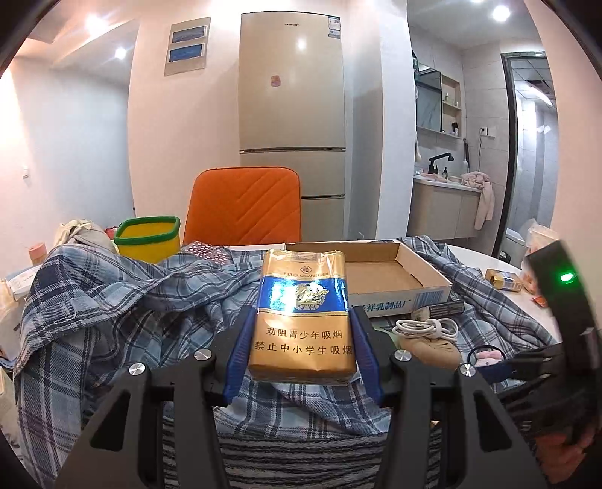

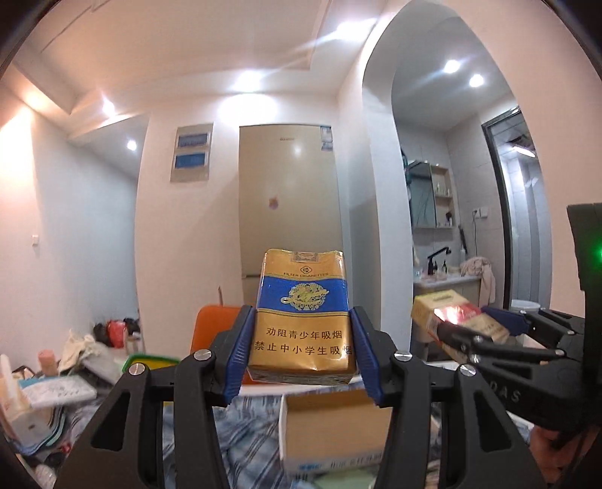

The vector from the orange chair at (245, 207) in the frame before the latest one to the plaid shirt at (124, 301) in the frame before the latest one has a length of 48.7 cm.
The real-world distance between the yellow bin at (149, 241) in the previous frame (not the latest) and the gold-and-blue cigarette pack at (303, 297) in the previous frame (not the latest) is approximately 36.6 cm.
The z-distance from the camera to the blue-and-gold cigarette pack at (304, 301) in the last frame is 11.7 cm.
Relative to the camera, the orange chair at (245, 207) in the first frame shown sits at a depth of 60.8 cm.
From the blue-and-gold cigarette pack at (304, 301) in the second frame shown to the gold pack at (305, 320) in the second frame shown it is 1.2 cm.
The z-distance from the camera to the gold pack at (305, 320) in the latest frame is 10.8 cm.
